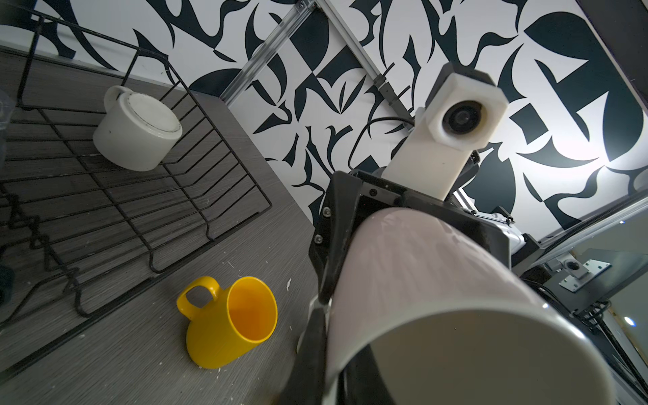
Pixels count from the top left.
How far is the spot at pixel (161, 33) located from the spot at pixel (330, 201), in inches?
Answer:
roughly 25.0 in
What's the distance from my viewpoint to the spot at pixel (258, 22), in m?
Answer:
Depth: 0.669 m.
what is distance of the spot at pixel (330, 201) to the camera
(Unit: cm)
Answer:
14.0 cm from the camera.
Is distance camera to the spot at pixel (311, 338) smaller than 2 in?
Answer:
no
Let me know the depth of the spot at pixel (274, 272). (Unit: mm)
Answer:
Close to 512 mm.
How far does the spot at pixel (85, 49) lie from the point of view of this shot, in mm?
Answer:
434 mm or so.
